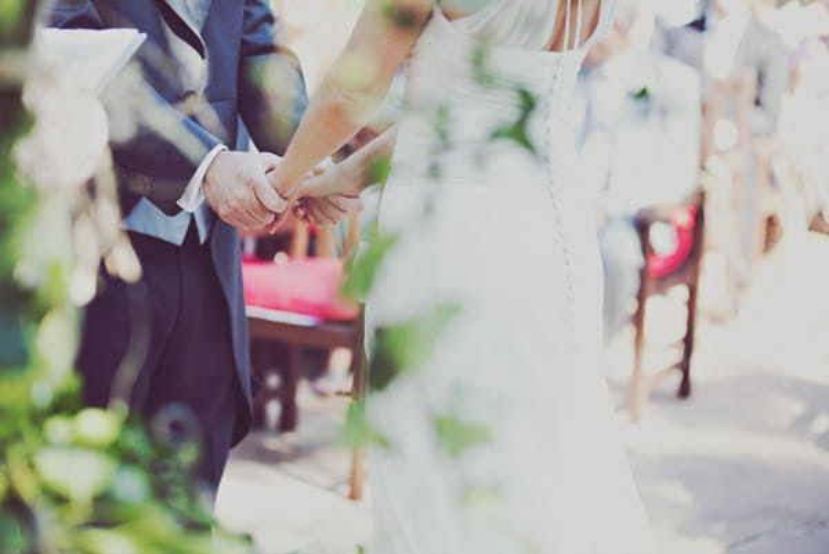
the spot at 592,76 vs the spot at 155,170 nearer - the spot at 155,170
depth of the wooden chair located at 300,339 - 4.32 metres
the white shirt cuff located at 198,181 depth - 3.03 metres
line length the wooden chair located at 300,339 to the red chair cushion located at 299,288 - 0.15 metres
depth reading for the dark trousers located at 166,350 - 3.20 metres
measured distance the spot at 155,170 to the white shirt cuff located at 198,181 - 0.09 metres
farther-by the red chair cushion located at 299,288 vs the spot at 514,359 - 1.39 metres
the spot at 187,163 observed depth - 3.02 metres
